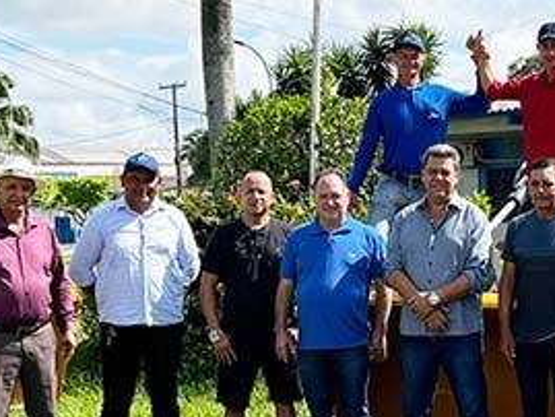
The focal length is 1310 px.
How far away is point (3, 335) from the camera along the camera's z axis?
21.7ft

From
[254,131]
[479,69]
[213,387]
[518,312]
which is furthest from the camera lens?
[254,131]

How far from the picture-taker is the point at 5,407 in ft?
21.7

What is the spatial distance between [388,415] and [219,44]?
8.07m

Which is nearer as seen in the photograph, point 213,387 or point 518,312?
point 518,312

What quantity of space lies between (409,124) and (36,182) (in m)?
2.21

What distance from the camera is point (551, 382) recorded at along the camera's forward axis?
6.40m

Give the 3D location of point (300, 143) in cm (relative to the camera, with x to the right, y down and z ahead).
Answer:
(34, -92, 1869)

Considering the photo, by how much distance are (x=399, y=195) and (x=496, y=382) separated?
1.35m

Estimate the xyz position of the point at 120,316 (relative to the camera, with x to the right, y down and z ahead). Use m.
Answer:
(-0.79, 0.56, 6.87)

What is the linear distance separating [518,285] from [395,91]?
2.14 meters

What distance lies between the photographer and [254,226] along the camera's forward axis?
22.7ft

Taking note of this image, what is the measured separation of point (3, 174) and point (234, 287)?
4.12 feet

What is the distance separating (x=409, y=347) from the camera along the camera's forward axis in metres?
6.43

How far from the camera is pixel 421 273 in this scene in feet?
20.7

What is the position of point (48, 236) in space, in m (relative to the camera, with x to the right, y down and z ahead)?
(-1.13, 0.14, 6.79)

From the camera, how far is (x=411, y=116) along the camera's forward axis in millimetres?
7756

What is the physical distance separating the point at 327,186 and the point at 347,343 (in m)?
0.78

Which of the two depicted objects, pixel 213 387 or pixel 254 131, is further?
pixel 254 131

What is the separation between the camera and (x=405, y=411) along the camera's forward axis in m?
6.50

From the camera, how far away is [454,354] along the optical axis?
6271 mm

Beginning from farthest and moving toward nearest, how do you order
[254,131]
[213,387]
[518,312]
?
[254,131] > [213,387] > [518,312]
